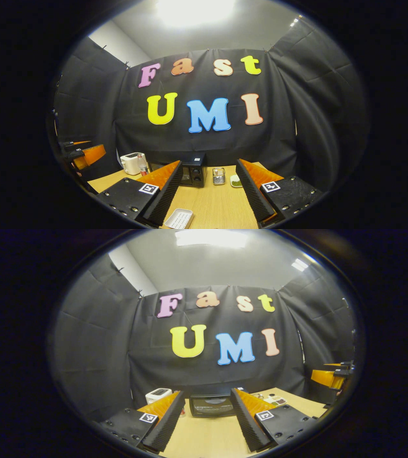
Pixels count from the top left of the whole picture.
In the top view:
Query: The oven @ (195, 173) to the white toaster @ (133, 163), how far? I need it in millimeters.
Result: About 482 millimeters.
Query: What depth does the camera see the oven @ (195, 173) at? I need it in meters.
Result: The camera is 0.467 meters from the oven @ (195, 173).
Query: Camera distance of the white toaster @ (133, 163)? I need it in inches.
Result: 22.2 inches.
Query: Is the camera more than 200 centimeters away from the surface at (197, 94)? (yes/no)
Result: no
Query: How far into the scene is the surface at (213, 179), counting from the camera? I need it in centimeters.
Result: Around 51.9 centimeters.
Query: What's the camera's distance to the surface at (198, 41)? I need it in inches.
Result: Around 68.8 inches.
